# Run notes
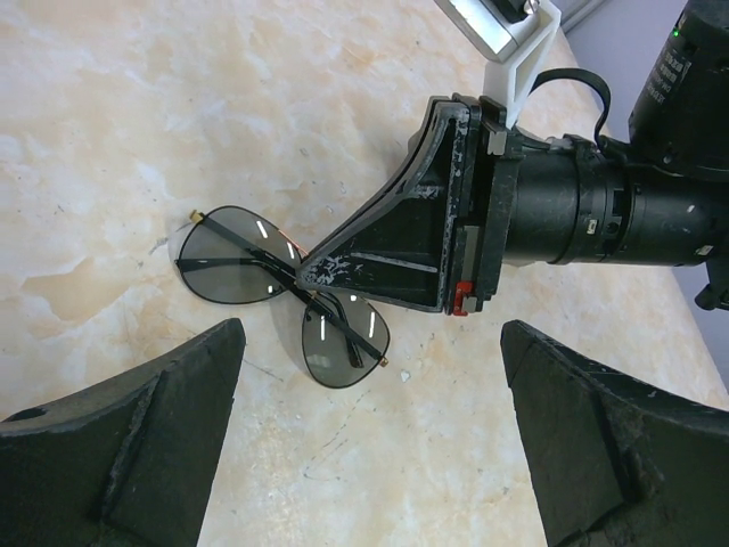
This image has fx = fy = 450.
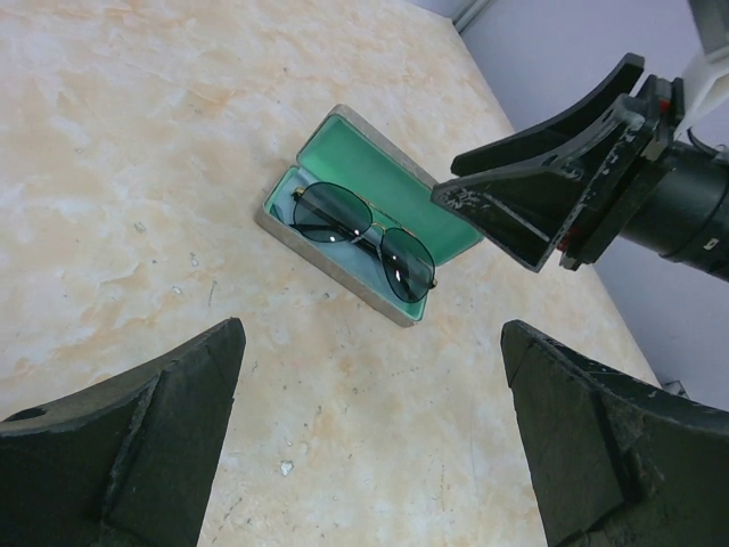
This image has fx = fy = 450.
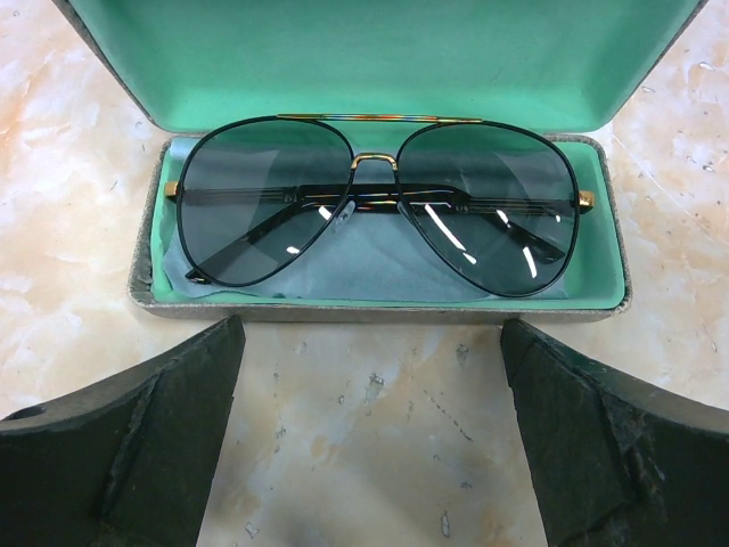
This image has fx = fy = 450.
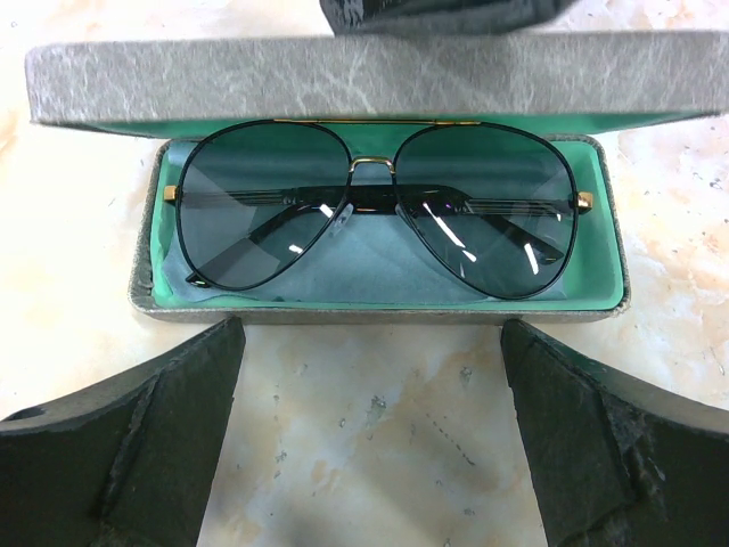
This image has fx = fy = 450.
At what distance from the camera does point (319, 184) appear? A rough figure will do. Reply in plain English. Estimated at 0.14 m.
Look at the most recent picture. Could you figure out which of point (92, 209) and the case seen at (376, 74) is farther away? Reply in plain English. Point (92, 209) is the more distant one.
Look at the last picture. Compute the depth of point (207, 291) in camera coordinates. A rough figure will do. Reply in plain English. 0.15 m, roughly.
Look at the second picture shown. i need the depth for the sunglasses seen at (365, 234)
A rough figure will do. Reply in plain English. 0.38 m, roughly.
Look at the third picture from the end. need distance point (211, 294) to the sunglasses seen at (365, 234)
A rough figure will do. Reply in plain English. That's roughly 0.14 m.
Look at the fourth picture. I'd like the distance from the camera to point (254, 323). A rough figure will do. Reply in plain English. About 0.15 m from the camera.
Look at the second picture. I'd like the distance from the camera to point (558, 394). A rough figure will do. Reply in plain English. It's roughly 0.10 m from the lens.
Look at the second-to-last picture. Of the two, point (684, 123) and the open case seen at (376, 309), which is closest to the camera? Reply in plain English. It looks like the open case seen at (376, 309) is nearer.
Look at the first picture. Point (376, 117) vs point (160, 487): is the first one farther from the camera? yes
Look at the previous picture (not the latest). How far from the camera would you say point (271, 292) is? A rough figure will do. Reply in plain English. Point (271, 292) sits about 0.15 m away.
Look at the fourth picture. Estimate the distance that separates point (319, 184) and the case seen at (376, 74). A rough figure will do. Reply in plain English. Estimated: 0.05 m.
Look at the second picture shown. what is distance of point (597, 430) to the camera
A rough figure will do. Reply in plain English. Roughly 0.09 m from the viewpoint.
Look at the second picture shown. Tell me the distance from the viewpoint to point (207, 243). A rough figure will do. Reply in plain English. Roughly 0.31 m.
